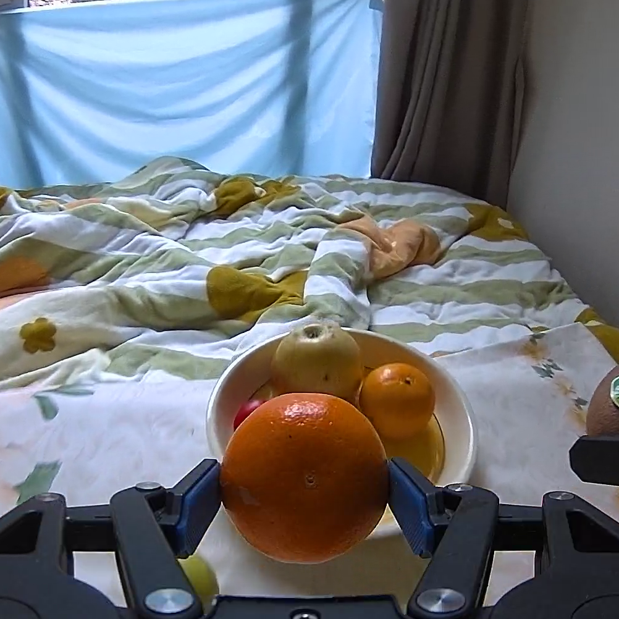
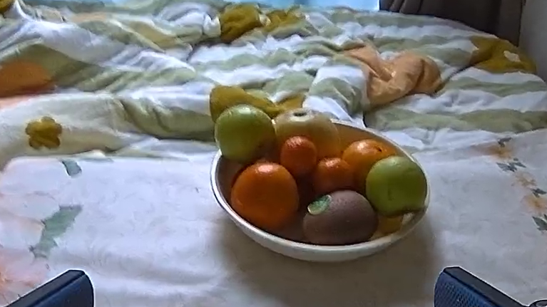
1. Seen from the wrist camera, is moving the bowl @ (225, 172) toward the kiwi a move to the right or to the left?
right
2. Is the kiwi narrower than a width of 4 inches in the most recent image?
yes
